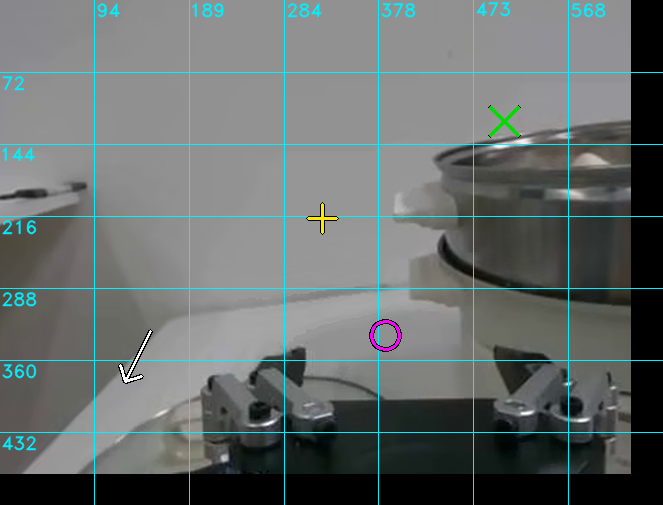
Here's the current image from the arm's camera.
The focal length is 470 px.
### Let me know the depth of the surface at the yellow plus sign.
69.1cm

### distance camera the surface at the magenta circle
56.0cm

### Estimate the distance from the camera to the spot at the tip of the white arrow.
56.9cm

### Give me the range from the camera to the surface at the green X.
63.1cm

